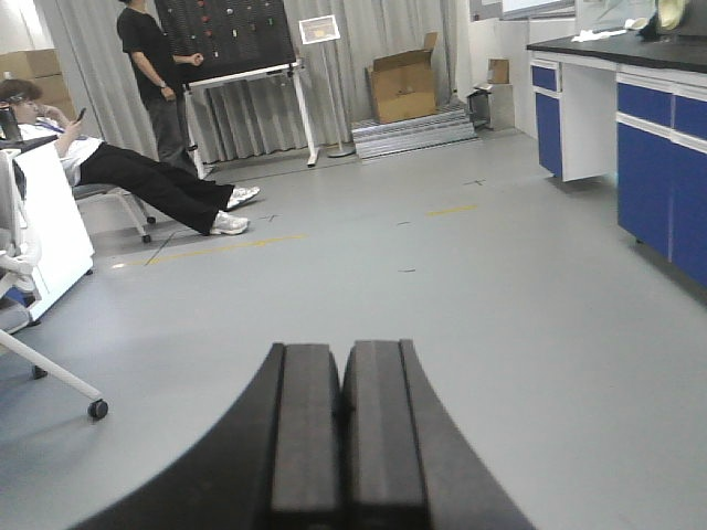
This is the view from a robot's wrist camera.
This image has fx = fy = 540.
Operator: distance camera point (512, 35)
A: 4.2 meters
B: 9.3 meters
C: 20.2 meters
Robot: A
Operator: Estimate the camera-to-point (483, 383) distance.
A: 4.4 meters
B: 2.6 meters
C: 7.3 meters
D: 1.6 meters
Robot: D
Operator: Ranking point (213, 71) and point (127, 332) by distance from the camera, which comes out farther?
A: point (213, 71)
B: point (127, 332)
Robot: A
